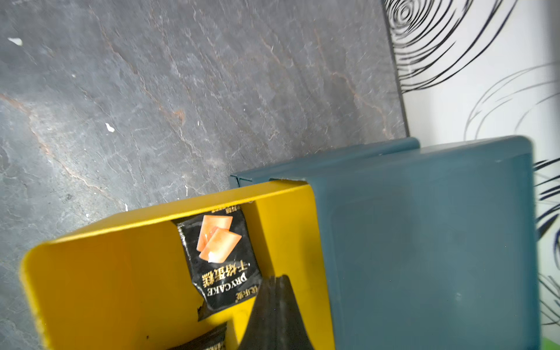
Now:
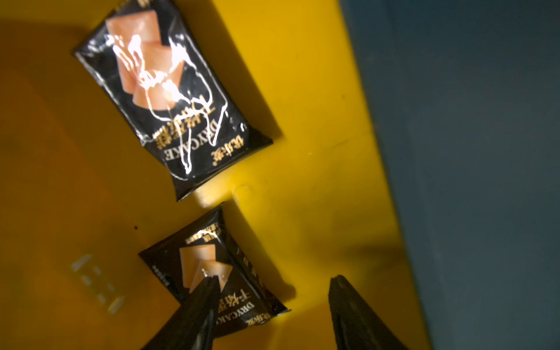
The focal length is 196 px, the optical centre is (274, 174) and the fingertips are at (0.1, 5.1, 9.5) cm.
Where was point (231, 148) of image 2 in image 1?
[249, 292]
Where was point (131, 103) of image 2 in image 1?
[197, 256]
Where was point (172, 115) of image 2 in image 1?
[219, 266]
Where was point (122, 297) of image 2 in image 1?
out of view
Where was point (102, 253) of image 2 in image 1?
out of view
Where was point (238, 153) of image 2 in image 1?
[251, 296]
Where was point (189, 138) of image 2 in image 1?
[225, 282]
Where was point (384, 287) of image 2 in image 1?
out of view
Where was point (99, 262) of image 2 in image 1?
out of view
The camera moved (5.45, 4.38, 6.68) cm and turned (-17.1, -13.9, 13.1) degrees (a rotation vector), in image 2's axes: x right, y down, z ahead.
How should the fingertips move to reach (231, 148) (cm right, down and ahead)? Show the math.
In image 1: (249, 292)
Lens distortion: small
Without the rotation = (249, 292) rotated by (17.1, 13.9, -13.1) degrees = (315, 221)
Shift in x = 315 − 231 = 84 px
Pixels from centre = 315 − 274 = 41 px
Depth = (focal length × move right − pixels from centre × move ahead) ÷ shift = (196 × 5.45 − 41 × 6.68) ÷ 84 = (1068.2 − 273.88) ÷ 84 = 794.32 ÷ 84 = 9.5 cm
Right of the camera = (x − centre x) × depth ÷ focal length = (231 − 274) × 9.5 ÷ 196 = -2.1 cm
Down from the camera = (y − centre y) × depth ÷ focal length = (148 − 174) × 9.5 ÷ 196 = -1.3 cm
From the fingertips = (right, down, depth) − fingertips = (-2.1, -1.3, 9.5) − (0.1, 5.1, 9.5) = (-2.2, -6.4, 0.0) cm
If I closed now, would that point be between the fingertips? no
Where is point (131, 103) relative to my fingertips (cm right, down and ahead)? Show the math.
In image 1: (197, 256)
Lens distortion: small
Without the rotation = (197, 256) rotated by (17.1, 13.9, -13.1) degrees = (263, 199)
Shift in x = 263 − 131 = 132 px
Pixels from centre = 263 − 274 = -11 px
Depth = (focal length × move right − pixels from centre × move ahead) ÷ shift = (196 × 5.45 − (-11) × 6.68) ÷ 132 = (1068.2 − (-73.48)) ÷ 132 = 1141.68 ÷ 132 = 8.6 cm
Right of the camera ≈ -6.3 cm
Down from the camera ≈ -2.9 cm
From the fingertips = (right, down, depth) − fingertips = (-6.3, -2.9, 8.6) − (0.1, 5.1, 9.5) = (-6.4, -8.0, -0.9) cm
If I closed now, would that point be between the fingertips? no
